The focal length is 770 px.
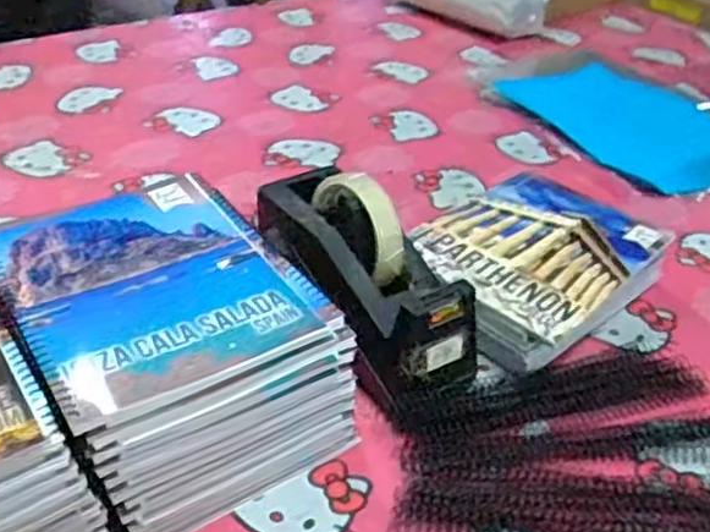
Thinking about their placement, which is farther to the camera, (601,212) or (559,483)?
(601,212)

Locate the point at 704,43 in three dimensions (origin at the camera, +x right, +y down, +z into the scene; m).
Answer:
(0.546, -0.346, 1.189)

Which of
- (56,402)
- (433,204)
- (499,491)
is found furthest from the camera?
(433,204)

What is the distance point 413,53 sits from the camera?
1.103 metres

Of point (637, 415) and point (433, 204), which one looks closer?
point (637, 415)

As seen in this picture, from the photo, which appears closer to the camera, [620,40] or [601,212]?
[601,212]

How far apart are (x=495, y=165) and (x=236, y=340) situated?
1.643 ft

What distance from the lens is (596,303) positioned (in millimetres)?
576

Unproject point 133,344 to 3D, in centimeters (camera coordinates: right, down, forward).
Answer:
(-12.0, 4.3, 42.0)

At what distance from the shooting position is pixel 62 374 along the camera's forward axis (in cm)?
39.6

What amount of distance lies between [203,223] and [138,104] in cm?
46.9

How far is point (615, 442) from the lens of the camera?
0.529 m

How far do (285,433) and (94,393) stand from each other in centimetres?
12.8

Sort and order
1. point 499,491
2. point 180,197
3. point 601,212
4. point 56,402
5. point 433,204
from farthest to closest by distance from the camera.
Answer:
point 433,204
point 601,212
point 180,197
point 499,491
point 56,402

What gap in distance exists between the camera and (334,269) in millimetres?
553

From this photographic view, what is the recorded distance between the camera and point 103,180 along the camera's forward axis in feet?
2.601

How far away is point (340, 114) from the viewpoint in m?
0.937

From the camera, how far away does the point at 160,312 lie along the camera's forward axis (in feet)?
1.453

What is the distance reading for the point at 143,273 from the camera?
0.474 metres

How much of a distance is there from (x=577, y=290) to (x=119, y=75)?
0.674 meters

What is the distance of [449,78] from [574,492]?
0.666 meters

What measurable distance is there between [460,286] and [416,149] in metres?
0.378

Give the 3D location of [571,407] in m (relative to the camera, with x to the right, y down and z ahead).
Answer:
(0.158, 0.104, 0.552)
